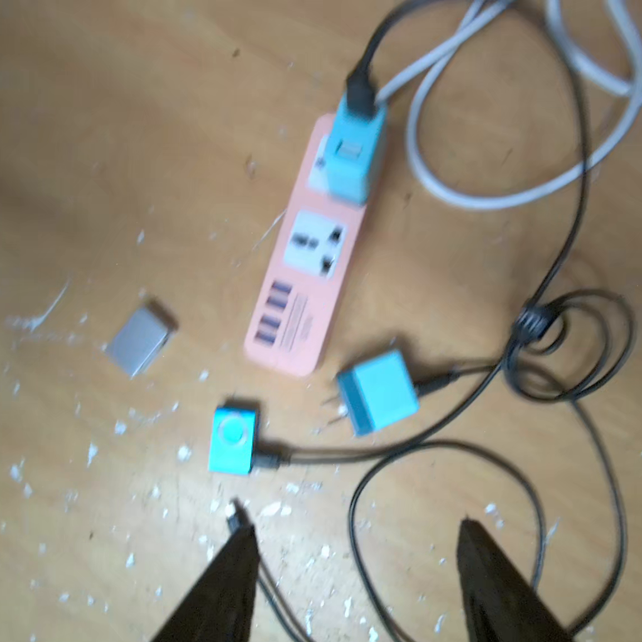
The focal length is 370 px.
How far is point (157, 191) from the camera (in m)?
0.277
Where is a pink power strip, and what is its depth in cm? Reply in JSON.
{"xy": [320, 226], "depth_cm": 23.9}
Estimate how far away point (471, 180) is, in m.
0.266
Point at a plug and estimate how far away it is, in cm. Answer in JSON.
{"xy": [353, 151], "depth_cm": 19.3}
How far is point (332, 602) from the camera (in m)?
0.256
